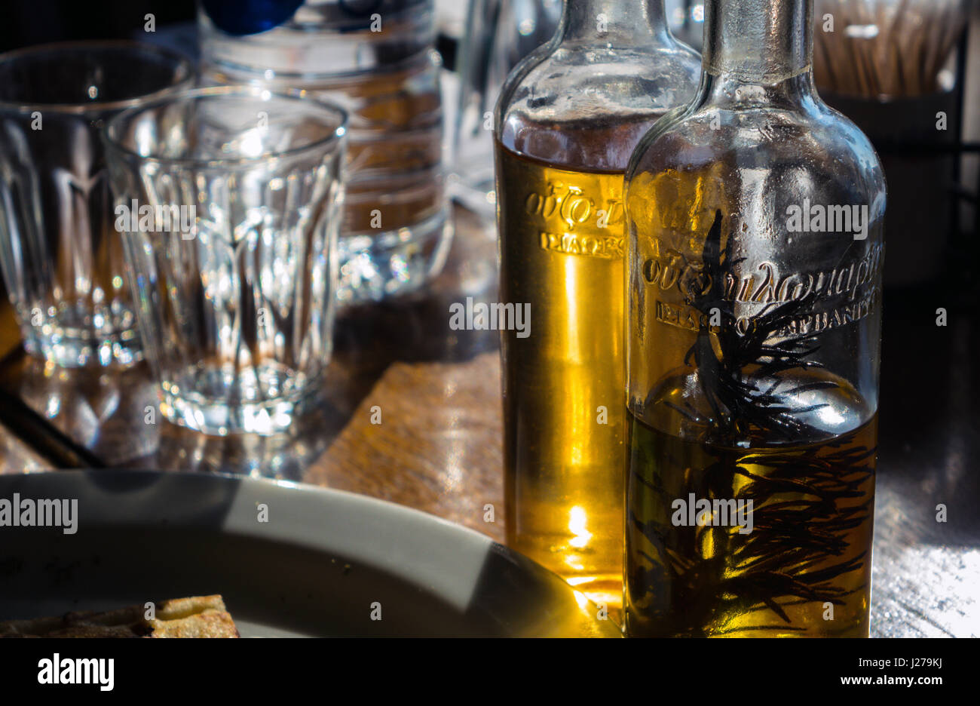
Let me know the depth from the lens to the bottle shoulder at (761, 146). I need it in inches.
13.0 inches

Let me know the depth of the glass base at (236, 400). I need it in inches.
19.1 inches

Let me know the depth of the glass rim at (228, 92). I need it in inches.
19.9 inches

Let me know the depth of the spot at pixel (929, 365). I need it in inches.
19.4 inches

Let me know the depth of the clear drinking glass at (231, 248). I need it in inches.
19.0 inches

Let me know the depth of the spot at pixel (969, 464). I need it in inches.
17.5 inches

